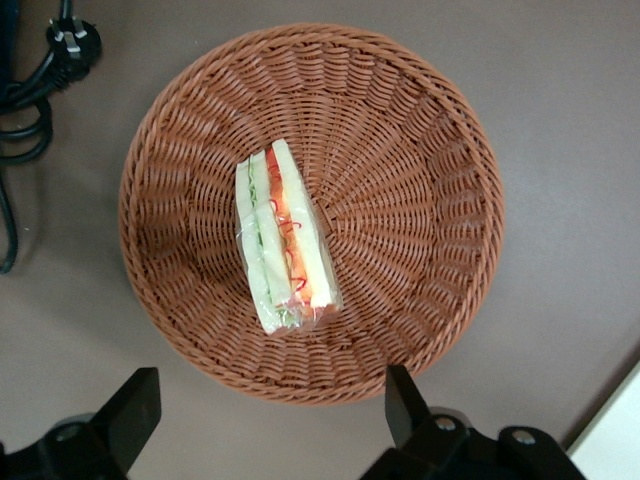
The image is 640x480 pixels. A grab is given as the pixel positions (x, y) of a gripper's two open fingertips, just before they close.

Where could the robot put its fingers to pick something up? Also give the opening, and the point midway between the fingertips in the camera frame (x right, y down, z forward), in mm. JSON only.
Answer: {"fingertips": [[226, 281], [340, 239]], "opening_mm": 81, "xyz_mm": [-26, 10, 256]}

